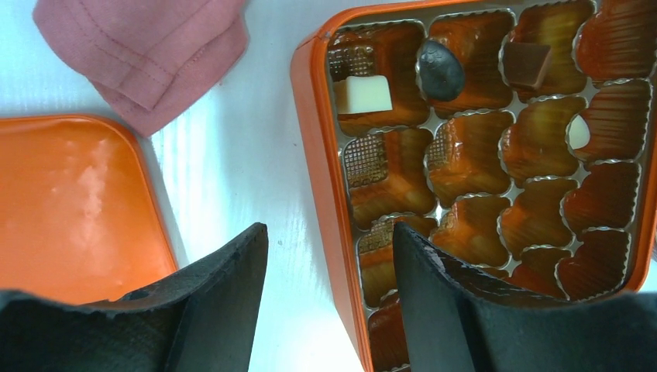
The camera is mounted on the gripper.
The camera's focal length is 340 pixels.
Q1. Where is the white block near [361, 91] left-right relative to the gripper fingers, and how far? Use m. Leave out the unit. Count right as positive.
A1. +0.015

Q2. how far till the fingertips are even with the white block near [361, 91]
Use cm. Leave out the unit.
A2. 4.8

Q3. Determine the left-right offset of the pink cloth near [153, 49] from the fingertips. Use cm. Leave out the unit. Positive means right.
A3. -7.3

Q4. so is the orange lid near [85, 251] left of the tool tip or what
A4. yes

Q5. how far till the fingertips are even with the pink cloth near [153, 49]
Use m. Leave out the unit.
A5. 0.052

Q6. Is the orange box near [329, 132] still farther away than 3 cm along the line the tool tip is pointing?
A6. no

